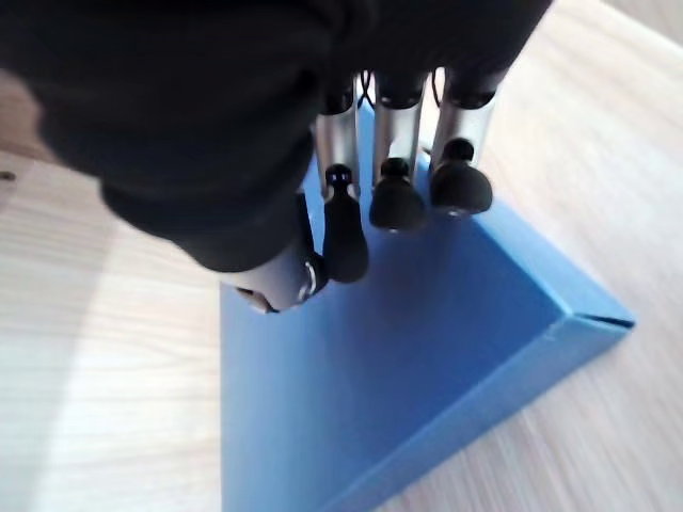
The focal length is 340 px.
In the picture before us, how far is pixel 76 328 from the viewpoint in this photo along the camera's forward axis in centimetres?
29.2

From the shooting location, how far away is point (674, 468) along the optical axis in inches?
5.27

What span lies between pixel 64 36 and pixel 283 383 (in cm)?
20.1

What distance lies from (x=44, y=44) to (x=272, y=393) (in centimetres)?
21.5

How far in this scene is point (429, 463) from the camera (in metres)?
0.17

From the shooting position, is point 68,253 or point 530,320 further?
point 68,253

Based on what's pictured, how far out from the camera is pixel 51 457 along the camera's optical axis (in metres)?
0.23

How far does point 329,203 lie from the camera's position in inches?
5.02

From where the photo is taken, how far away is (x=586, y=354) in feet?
0.47

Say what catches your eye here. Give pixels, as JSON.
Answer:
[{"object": "blue folder", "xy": [427, 353]}]

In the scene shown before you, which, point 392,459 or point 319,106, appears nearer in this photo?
point 319,106

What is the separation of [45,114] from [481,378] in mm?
128

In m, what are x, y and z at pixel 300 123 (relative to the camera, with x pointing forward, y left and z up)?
(0.060, 0.005, 0.027)

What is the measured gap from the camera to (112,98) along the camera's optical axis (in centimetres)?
4.5

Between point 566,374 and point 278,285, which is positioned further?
point 566,374

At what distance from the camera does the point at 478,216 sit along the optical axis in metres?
0.13

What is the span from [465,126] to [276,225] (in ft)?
0.25

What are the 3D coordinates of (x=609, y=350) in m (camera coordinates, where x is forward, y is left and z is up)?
(0.164, -0.138, -0.038)
